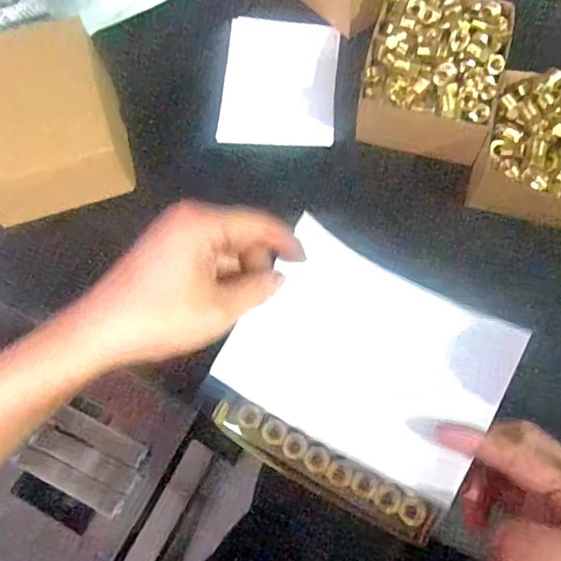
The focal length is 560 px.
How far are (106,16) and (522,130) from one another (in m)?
0.42

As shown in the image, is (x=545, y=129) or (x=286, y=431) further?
(x=545, y=129)

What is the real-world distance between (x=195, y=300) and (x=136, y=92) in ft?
1.32

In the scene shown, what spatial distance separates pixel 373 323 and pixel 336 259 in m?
0.04

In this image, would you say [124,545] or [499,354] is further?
[124,545]

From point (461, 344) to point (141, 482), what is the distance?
44.4 cm

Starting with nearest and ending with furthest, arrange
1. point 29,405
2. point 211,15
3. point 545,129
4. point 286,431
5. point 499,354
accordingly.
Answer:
1. point 29,405
2. point 499,354
3. point 286,431
4. point 545,129
5. point 211,15

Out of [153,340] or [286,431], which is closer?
[153,340]

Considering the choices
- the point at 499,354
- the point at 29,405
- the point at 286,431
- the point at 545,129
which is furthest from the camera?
the point at 545,129

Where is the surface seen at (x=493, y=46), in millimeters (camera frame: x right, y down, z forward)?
(190, -209, 491)

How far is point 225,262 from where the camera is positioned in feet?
1.07

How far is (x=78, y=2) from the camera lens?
1.816 feet

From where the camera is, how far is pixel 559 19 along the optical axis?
586 millimetres

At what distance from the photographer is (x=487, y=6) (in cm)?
52.4

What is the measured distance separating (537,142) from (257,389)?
30.4cm

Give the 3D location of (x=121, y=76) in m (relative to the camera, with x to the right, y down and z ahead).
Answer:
(-0.170, -0.218, 0.597)

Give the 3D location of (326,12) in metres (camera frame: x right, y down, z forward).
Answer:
(0.048, -0.281, 0.580)

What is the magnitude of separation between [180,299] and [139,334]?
0.03m

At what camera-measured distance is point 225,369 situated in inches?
12.22

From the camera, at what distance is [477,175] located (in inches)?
19.87

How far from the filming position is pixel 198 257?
285mm

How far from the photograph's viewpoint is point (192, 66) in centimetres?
61.9

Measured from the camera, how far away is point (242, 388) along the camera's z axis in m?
0.31
